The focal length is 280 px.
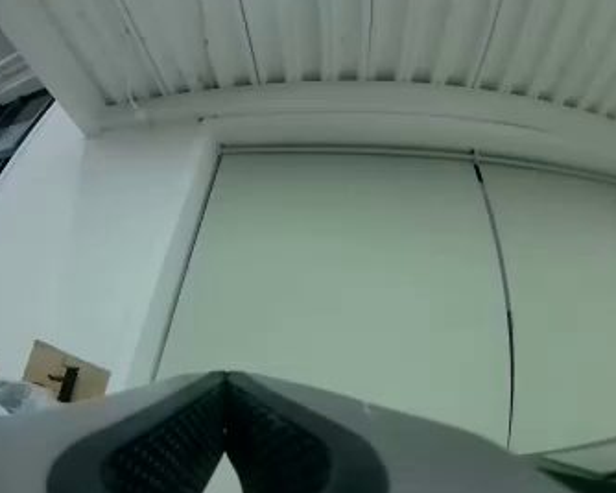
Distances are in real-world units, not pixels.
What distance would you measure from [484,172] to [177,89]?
2187 mm

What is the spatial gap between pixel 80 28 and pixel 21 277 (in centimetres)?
180.4

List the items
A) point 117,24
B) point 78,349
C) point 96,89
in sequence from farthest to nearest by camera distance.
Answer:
point 96,89 → point 117,24 → point 78,349

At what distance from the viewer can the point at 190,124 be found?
68.26 inches

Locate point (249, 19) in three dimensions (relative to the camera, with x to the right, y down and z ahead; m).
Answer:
(-0.256, -1.303, 1.306)

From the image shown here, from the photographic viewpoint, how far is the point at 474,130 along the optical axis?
5.391 ft

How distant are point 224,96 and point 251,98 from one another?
20.9cm

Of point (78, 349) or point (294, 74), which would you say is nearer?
point (78, 349)

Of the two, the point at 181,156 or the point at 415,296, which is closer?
the point at 415,296

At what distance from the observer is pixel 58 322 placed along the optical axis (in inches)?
42.25

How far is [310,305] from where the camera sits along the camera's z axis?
1.36 m

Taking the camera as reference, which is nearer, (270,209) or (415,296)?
(415,296)

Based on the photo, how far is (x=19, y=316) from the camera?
3.509 ft

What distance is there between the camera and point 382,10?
4.212ft

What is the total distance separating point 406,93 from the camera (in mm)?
1666

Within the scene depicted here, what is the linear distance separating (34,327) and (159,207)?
3.441 feet

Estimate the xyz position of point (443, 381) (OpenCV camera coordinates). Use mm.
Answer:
(633, 593, 1201)

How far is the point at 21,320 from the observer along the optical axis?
3.476 feet

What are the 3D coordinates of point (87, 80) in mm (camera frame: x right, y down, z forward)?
(-1663, -1359, 1533)

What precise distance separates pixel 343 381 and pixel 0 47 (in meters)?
7.17

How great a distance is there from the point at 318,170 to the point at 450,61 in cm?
109.4

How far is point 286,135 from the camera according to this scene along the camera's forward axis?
177.7cm

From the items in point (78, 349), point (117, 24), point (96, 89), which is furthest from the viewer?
point (96, 89)
